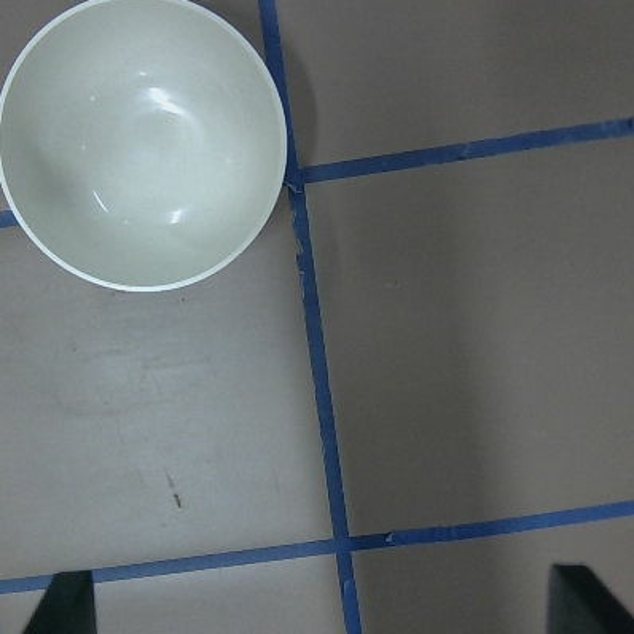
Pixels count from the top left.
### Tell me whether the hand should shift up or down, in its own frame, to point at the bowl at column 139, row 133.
up

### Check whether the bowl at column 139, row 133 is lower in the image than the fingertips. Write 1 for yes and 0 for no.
0

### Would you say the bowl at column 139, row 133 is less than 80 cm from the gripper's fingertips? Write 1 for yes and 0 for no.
1

